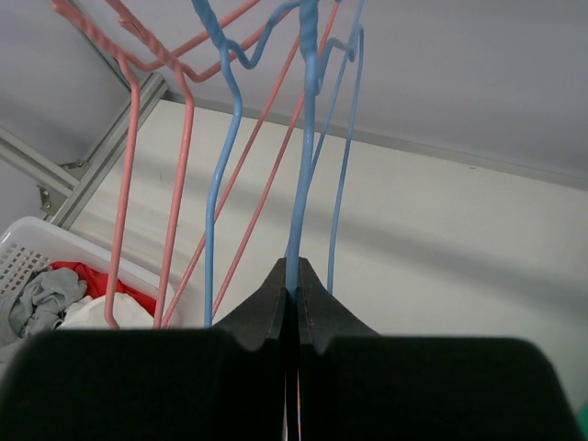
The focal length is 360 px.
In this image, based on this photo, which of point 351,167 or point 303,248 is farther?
point 351,167

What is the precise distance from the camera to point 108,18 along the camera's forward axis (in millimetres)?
666

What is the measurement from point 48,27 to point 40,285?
1.543 ft

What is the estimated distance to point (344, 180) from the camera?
60.6 cm

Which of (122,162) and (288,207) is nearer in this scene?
(288,207)

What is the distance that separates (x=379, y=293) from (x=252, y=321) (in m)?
0.457

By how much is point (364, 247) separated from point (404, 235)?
6.4 centimetres

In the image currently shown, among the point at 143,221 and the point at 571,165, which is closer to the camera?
the point at 571,165

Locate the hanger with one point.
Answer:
[300, 184]

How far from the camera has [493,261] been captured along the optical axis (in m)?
0.500

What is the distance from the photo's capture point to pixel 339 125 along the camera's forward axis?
25.98 inches

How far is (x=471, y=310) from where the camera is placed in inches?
18.88

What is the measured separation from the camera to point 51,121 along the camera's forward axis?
693 millimetres

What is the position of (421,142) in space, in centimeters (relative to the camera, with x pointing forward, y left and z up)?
(61.2, -21.6, 14.1)

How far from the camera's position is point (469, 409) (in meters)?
0.029

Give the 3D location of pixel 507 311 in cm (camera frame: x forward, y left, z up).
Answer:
(47.0, -28.1, -11.5)

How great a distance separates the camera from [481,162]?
1.876ft

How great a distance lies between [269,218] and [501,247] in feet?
1.157
